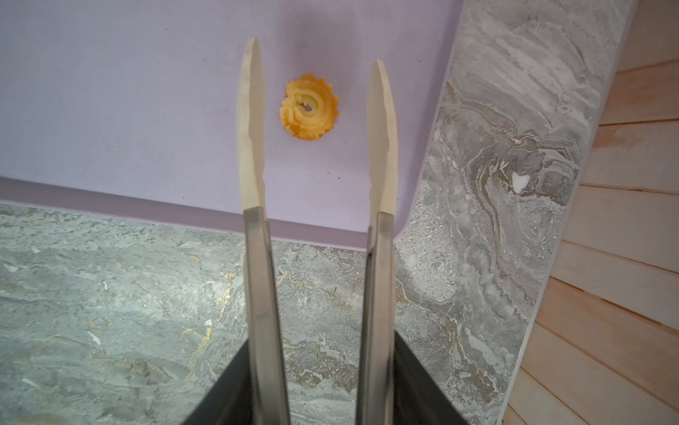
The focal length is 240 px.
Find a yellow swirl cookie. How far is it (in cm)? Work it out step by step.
Pixel: (309, 112)
Edge pixels: (283, 100), (338, 115)
Size in the image = √((338 − 283)² + (115 − 100)²) = 57 px
True size ≈ 3.9 cm
Distance = focal length × true size ÷ size in the image = 240 × 3.9 ÷ 57 = 16.4 cm
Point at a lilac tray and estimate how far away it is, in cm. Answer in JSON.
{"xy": [119, 75], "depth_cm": 14.6}
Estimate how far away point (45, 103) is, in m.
0.142
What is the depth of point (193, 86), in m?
0.155
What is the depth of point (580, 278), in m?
0.287
